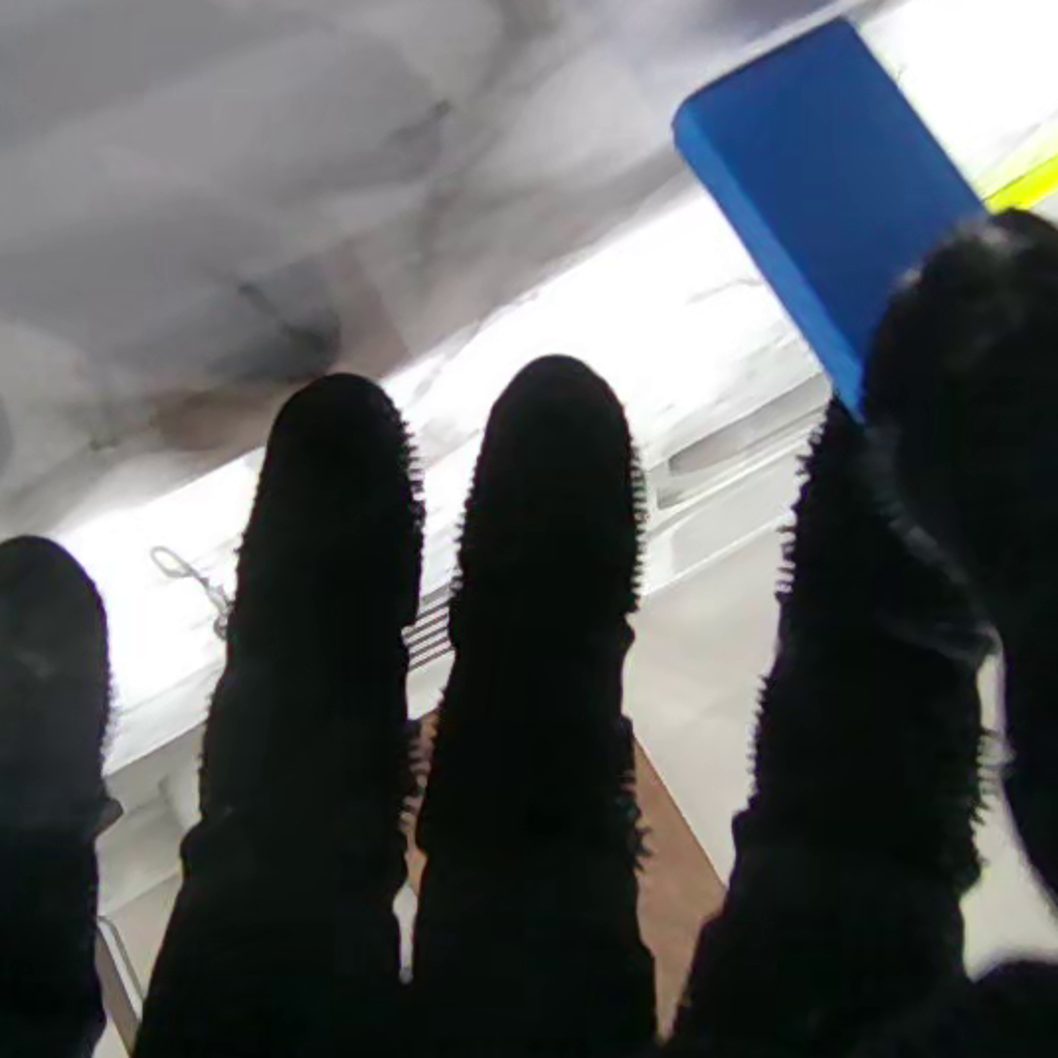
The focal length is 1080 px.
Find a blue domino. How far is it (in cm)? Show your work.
Location: (821, 184)
Opposite edges: (755, 268), (942, 148)
Span in pixels = sqrt((942 - 755)^2 + (268 - 148)^2) = 222 px
Actual span: about 2.2 cm
Distance from the camera = focal length * actual span / span in pixels = 1080 * 2.2 / 222 = 10.7 cm
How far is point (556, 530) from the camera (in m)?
0.109
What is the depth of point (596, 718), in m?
0.110
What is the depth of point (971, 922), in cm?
65.8
